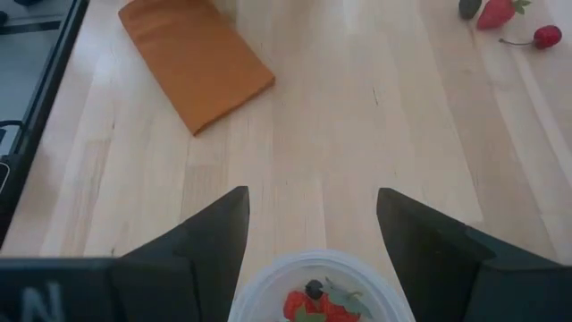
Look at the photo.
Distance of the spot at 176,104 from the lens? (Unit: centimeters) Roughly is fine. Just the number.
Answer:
33
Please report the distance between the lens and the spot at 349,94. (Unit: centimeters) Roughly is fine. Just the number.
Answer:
32
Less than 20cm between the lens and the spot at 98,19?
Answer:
No
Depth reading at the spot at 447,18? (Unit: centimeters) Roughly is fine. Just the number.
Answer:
35
